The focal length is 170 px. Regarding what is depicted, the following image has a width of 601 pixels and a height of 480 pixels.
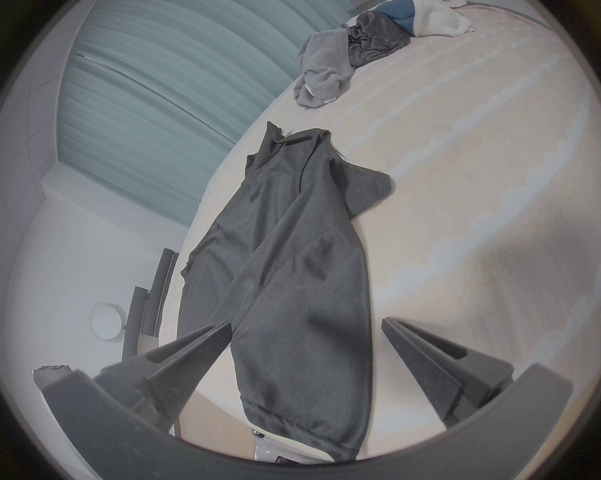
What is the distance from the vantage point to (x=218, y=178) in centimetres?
92.5

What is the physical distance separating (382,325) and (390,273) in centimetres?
3.3

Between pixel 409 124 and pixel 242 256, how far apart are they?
0.27m

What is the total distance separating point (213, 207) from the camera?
23.75 inches

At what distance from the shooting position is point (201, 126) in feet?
3.99

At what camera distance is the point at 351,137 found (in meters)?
0.18

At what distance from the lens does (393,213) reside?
111 millimetres

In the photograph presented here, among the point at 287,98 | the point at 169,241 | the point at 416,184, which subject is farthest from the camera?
the point at 169,241

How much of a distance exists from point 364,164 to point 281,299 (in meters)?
0.15

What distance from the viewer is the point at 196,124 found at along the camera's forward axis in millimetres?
1194

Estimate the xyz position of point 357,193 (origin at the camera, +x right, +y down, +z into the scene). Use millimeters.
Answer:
(50, -41, 139)

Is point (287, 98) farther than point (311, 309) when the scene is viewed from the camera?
Yes

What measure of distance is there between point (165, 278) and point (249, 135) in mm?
2098

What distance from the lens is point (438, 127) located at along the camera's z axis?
10.1cm

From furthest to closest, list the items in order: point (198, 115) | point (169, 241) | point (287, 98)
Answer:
1. point (169, 241)
2. point (198, 115)
3. point (287, 98)

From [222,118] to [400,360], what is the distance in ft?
5.87

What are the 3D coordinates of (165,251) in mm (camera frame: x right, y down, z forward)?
(-1884, 163, 1913)

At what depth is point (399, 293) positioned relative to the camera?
8.9 cm

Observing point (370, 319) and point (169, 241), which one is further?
point (169, 241)

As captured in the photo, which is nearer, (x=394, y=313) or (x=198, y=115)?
(x=394, y=313)

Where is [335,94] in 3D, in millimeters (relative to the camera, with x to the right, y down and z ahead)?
(66, -279, 249)

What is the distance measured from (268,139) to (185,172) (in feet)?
6.21

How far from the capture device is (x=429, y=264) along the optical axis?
8.2 centimetres
